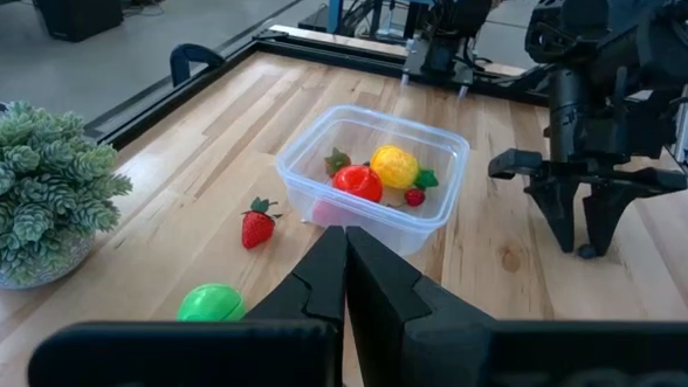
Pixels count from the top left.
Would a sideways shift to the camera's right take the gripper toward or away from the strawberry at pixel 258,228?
Away from
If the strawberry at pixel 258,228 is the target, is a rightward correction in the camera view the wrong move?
Yes
